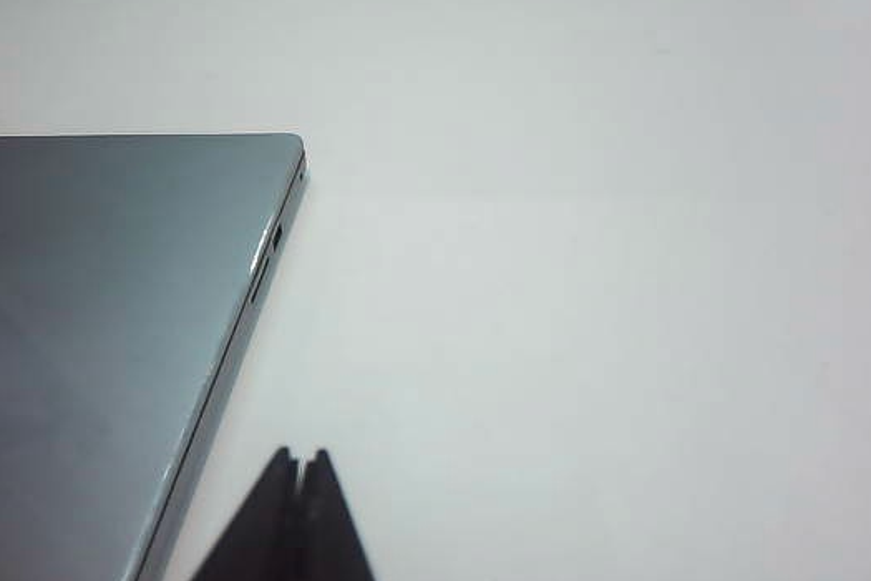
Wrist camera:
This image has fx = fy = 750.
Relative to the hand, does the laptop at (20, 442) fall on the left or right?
left
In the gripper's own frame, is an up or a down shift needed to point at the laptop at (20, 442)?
down
